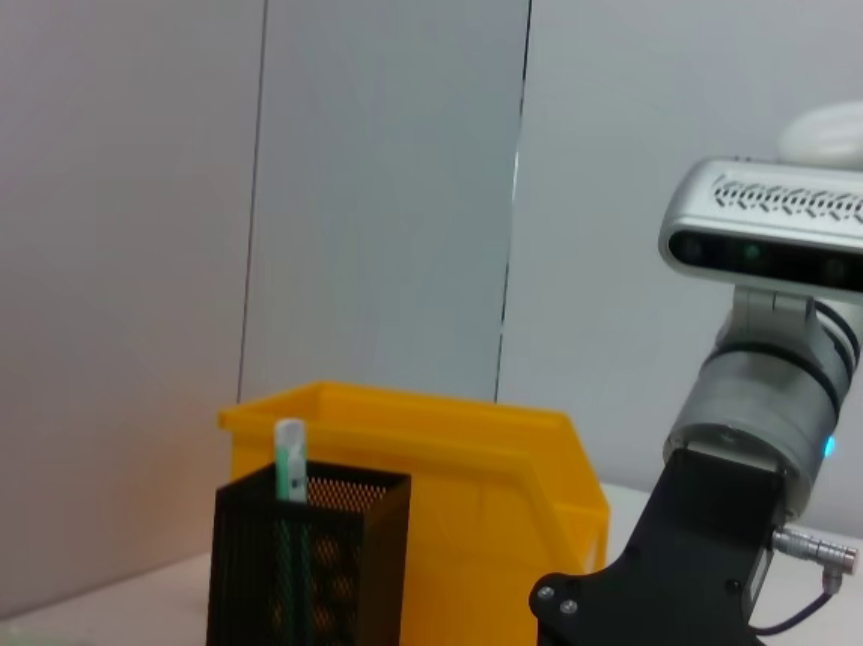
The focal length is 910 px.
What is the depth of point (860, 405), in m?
0.860
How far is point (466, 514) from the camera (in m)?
0.502
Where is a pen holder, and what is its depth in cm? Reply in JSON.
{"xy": [306, 574], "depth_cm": 40.8}
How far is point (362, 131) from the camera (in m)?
0.759
